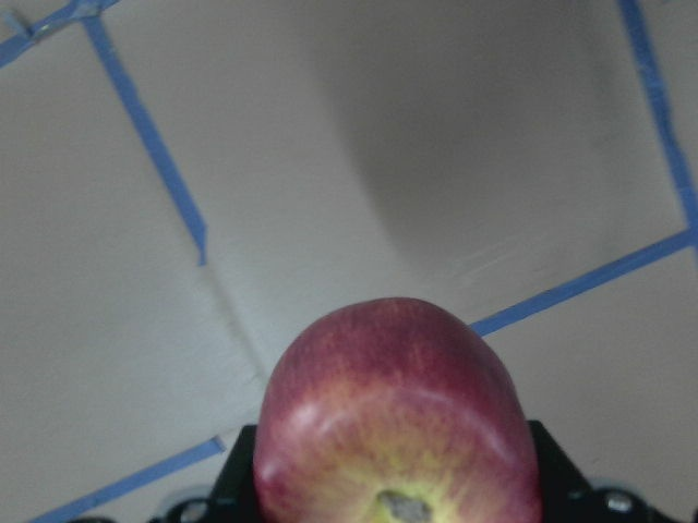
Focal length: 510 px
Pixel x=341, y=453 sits 4.8 inches from the camera.
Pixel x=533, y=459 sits 4.9 inches from the camera.
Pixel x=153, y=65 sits 9.8 inches from the camera.
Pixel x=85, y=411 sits 11.7 inches from the camera.
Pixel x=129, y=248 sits 10.7 inches from the camera.
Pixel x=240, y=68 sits 9.9 inches from the camera.
